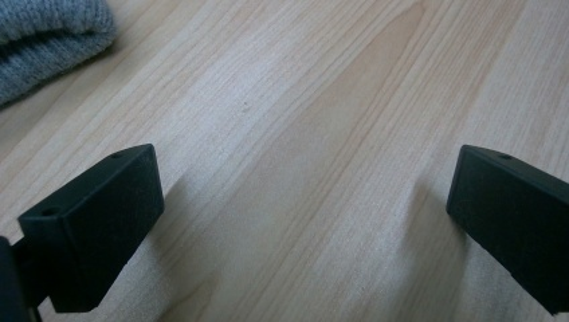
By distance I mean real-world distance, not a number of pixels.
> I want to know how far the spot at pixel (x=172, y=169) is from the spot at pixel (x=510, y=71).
I get 0.14 meters.
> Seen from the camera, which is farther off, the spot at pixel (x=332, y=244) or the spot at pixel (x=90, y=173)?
I think the spot at pixel (x=332, y=244).
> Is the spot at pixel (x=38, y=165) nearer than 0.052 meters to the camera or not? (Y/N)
N
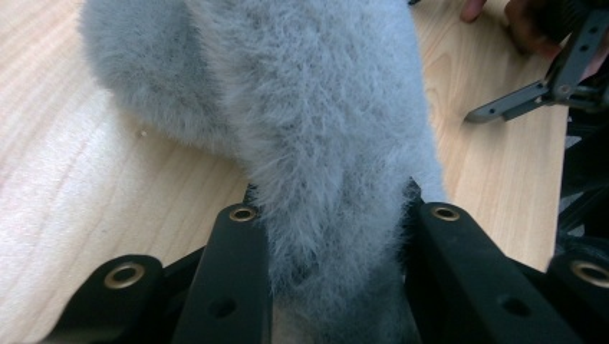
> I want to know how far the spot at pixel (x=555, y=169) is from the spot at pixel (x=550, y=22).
I get 0.11 meters.
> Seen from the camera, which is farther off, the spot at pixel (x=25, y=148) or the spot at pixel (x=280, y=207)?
I think the spot at pixel (x=25, y=148).
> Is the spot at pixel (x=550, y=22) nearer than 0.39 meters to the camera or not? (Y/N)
Y
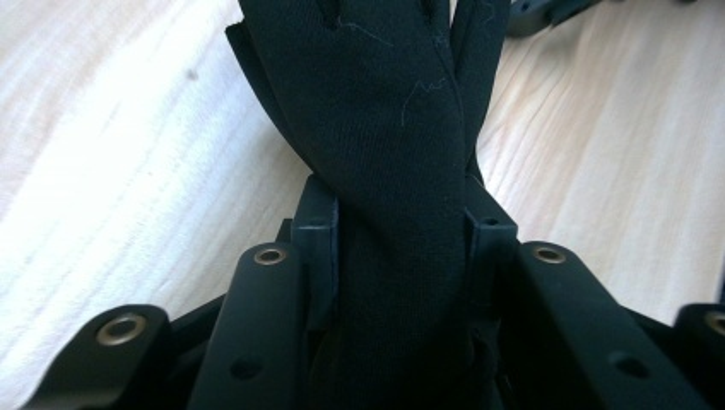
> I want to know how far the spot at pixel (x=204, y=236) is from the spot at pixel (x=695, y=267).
I get 0.21 meters.
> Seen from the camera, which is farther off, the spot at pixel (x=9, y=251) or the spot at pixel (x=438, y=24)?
I think the spot at pixel (x=9, y=251).
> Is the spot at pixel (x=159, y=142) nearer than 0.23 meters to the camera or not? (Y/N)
Y
